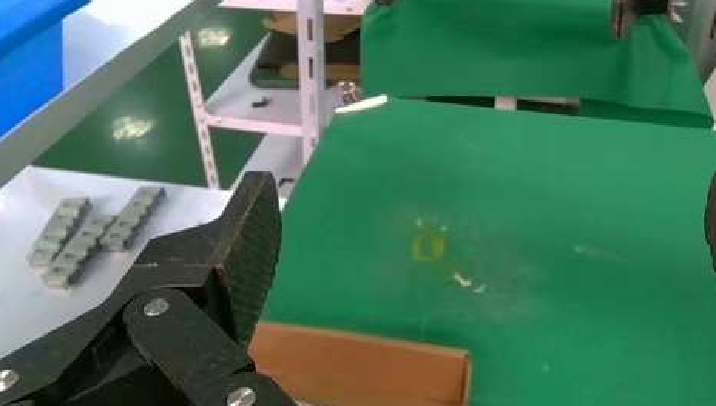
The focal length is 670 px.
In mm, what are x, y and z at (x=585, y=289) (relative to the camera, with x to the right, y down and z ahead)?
(215, 82, 620)

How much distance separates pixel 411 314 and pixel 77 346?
518 millimetres

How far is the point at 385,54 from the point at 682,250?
0.881 metres

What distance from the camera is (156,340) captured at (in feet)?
0.340

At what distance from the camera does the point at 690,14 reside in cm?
184.4

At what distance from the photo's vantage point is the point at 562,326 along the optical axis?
58.7 centimetres

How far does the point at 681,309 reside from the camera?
593 mm

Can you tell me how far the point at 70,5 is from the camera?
345 millimetres

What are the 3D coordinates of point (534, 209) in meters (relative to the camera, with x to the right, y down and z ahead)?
(0.192, 0.007, 0.713)

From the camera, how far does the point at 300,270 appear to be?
0.661m

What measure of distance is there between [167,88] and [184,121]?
23.6 cm

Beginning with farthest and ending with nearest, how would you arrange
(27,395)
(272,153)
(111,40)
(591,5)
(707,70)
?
(272,153), (707,70), (591,5), (111,40), (27,395)

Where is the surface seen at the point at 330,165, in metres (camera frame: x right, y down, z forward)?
(-0.029, -0.044, 0.796)

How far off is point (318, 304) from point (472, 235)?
0.570 feet

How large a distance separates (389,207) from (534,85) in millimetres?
770

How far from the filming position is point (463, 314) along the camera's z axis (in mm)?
606

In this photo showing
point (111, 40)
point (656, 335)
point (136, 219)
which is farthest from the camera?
point (136, 219)

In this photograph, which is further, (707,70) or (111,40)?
(707,70)

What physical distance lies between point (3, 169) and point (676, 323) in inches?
20.86

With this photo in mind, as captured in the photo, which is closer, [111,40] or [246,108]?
[111,40]

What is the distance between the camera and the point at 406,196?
0.743m

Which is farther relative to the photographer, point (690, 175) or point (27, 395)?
point (690, 175)

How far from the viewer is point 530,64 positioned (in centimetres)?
134.9
